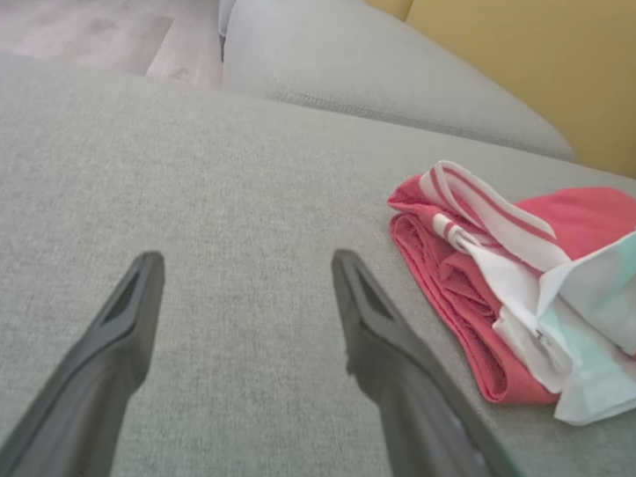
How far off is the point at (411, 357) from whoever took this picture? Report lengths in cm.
around 7.8 centimetres

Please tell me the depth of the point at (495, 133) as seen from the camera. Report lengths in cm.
around 70.3 centimetres

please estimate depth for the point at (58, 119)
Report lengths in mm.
around 260 millimetres

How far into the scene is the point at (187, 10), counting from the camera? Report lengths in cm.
around 230.8 centimetres

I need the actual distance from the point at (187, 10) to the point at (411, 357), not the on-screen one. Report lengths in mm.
around 2693 millimetres

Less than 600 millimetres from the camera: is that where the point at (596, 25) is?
nope

